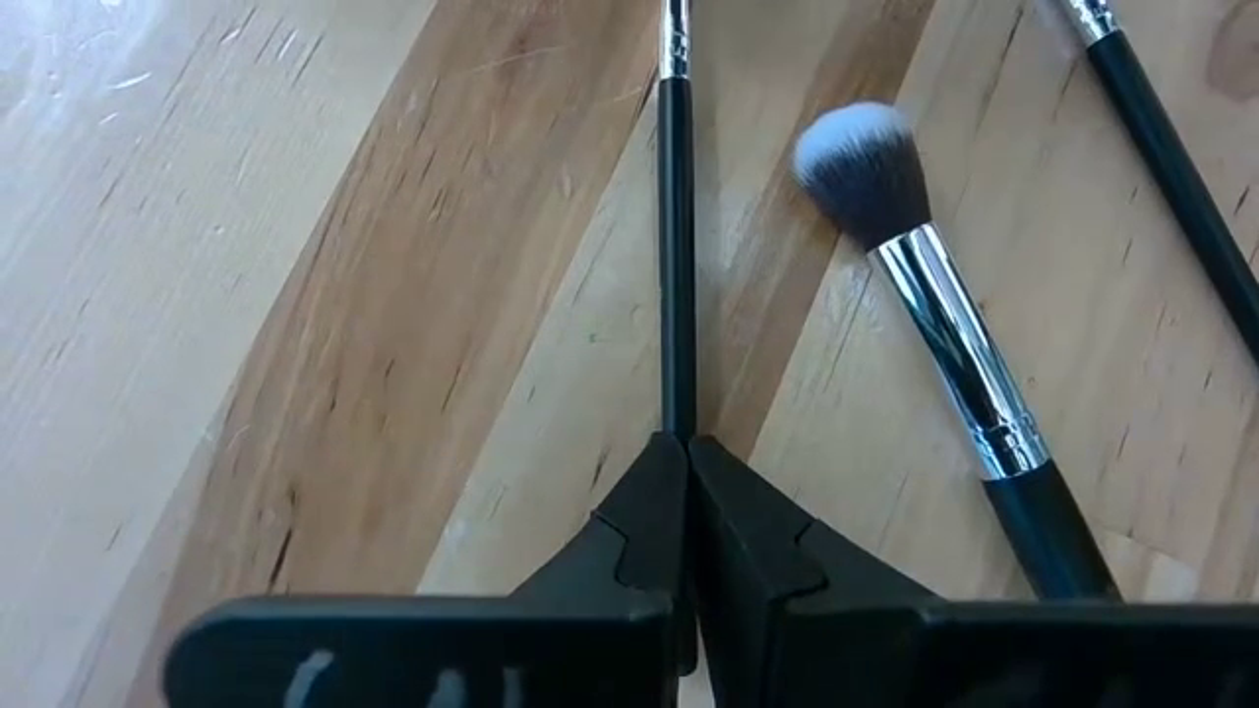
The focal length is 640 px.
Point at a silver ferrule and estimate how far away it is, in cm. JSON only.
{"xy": [915, 262], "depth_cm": 9.9}
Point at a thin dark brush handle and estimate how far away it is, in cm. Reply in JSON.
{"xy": [1033, 502], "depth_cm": 9.6}
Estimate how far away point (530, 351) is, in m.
0.10
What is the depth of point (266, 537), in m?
0.09
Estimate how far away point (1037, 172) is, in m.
0.10
